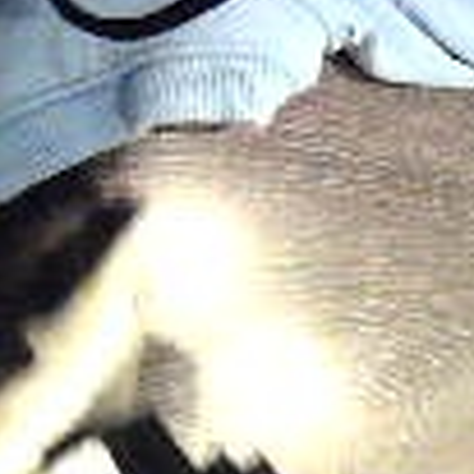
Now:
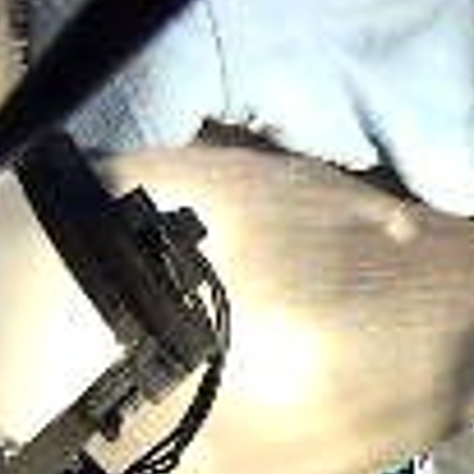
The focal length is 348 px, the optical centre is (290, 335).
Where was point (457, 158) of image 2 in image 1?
out of view
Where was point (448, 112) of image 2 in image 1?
out of view
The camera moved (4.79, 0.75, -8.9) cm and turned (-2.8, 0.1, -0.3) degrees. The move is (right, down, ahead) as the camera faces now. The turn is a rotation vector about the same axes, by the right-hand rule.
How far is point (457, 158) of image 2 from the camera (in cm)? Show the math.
In image 1: out of view, so can't triangulate
Estimated depth ≈ 19.6 cm
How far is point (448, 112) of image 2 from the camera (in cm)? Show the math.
In image 1: out of view, so can't triangulate
Estimated depth ≈ 18.2 cm
